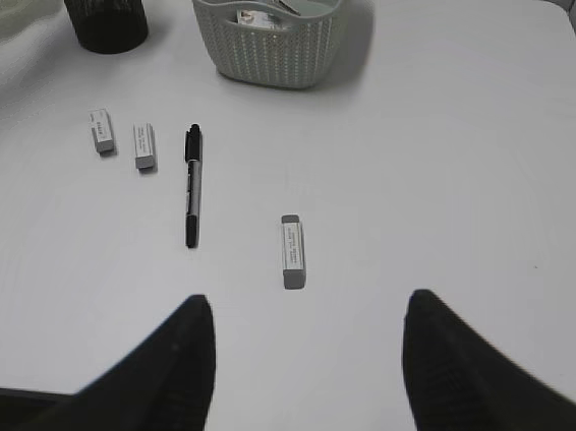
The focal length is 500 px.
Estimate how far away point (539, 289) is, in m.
0.388
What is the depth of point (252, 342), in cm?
35.5
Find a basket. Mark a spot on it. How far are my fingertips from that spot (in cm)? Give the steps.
Where the fingertips would meet: at (312, 330), depth ≈ 12.1 cm
Basket: at (280, 46), depth ≈ 47.3 cm
Ahead = object depth − fingertip depth = 47.3 − 12.1 = 35.2 cm
Right of the fingertips ≈ -3.4 cm
Down from the fingertips ≈ -19.5 cm
Total distance = √(ahead² + right² + down²) = √(35.2² + (-3.4)² + (-19.5)²) = 40.4 cm
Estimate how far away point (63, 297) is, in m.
0.372
